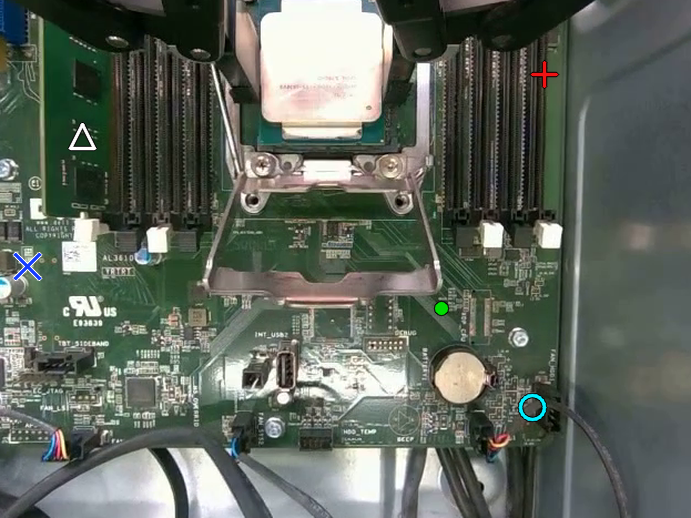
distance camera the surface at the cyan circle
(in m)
The surface at the cyan circle sits about 0.156m away.
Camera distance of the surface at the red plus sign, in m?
Somewhere near 0.162m.
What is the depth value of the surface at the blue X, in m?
The depth is 0.166m.
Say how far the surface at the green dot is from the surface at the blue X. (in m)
0.159m
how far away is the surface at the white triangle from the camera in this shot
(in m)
The depth is 0.143m.
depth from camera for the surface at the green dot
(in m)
0.169m from the camera.
